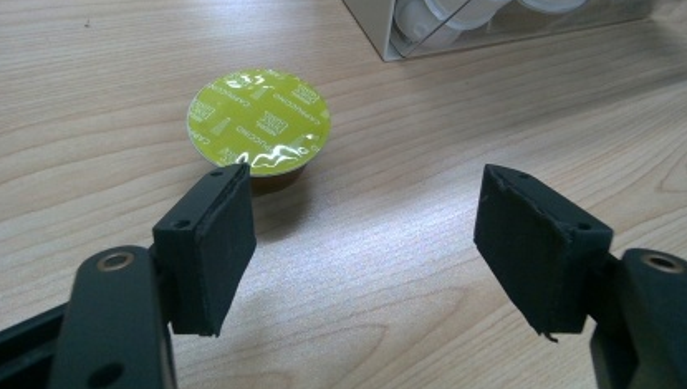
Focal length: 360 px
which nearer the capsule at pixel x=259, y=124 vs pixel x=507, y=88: capsule at pixel x=259, y=124
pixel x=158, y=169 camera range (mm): 159
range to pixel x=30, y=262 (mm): 132
